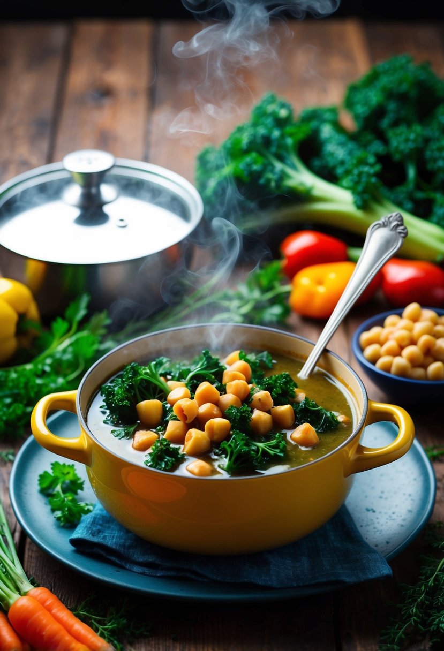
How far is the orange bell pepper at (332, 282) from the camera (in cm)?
288.7
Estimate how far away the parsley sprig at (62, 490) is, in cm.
189.6
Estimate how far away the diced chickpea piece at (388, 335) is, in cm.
249.4
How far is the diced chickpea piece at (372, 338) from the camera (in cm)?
252.5
